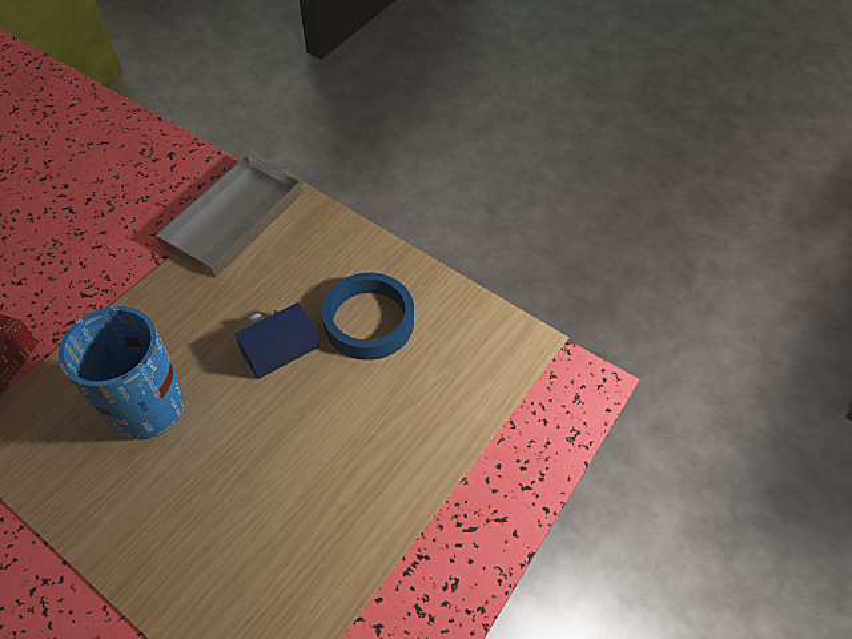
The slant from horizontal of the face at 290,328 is 0°.
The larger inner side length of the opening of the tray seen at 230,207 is 151 mm.
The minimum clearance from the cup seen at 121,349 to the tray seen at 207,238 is 127 mm.
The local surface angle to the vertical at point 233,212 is 90°.
